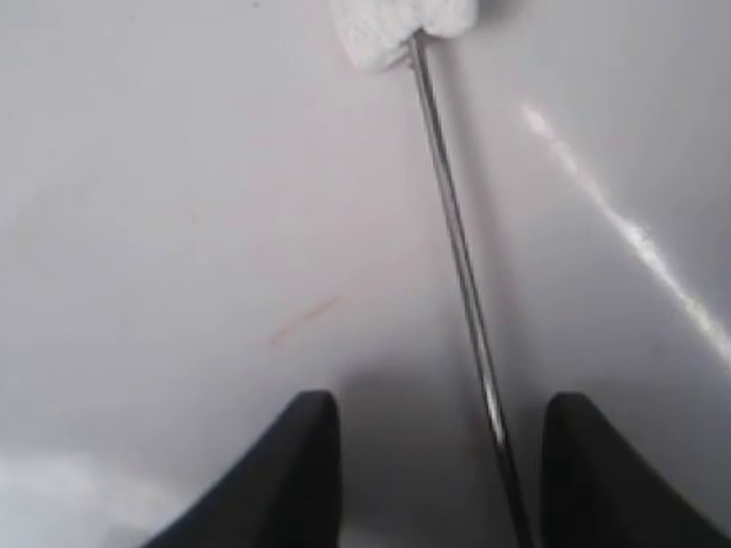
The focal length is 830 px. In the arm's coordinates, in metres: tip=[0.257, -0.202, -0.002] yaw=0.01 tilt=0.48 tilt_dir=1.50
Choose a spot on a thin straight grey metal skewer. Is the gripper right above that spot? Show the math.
Thin straight grey metal skewer: at (467, 279)
Where the gripper would land: (442, 444)
Error right in the image ≈ 0.004 m
Error up in the image ≈ 0.026 m
Image right, in the arm's axes = (cos(yaw), sin(yaw)) = (cos(0.01), sin(0.01)) = (1.000, 0.010)
Image up, in the arm's axes = (-sin(yaw), cos(yaw)) = (-0.010, 1.000)
Move = error right * image right + error up * image up = 0.004 * (1.000, 0.010) + 0.026 * (-0.010, 1.000) = (0.004, 0.026) m
New position = tip + move = (0.257, -0.202) + (0.004, 0.026) = (0.261, -0.176) m
Distance to move = sqrt(0.004^2 + 0.026^2) = 0.026 m
Lined up (within 0.02 m)? 0.026 >= 0.02, so no
